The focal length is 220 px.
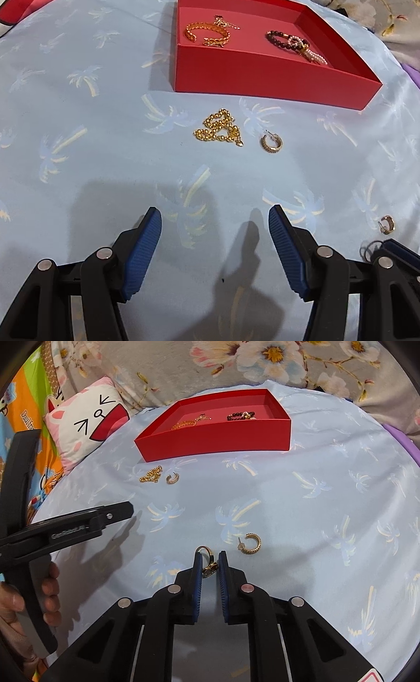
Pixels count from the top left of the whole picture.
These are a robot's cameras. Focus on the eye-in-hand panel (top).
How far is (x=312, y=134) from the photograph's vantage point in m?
0.19

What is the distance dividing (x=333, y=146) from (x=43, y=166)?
0.817 ft

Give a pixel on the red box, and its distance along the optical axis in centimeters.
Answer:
[267, 76], 17.9 centimeters

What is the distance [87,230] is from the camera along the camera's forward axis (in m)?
0.12

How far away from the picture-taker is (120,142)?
15.1 cm

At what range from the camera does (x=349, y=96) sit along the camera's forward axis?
8.12 inches

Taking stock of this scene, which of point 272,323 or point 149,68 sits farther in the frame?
point 149,68

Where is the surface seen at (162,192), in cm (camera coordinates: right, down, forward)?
(-3.0, 1.4, 13.8)

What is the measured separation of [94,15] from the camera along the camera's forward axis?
0.25 meters

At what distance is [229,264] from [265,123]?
4.73 inches

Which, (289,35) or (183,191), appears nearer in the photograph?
(183,191)

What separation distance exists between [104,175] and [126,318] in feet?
0.30

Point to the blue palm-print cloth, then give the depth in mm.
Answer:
(52, 133), 143 mm

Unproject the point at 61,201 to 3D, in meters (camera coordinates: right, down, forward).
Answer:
(-0.098, 0.023, 0.121)

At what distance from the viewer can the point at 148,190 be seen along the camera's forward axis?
13.7cm

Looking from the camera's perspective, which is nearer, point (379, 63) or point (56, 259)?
point (56, 259)

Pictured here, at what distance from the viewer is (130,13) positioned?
0.26m

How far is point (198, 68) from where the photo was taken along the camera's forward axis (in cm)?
16.7

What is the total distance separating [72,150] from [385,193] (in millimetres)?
280
